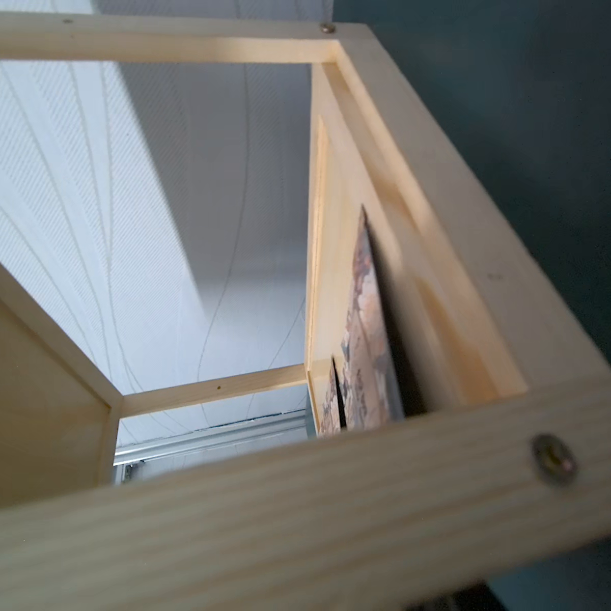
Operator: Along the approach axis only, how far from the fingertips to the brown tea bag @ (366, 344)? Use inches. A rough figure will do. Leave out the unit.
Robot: 2
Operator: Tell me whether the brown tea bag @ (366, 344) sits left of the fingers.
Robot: No
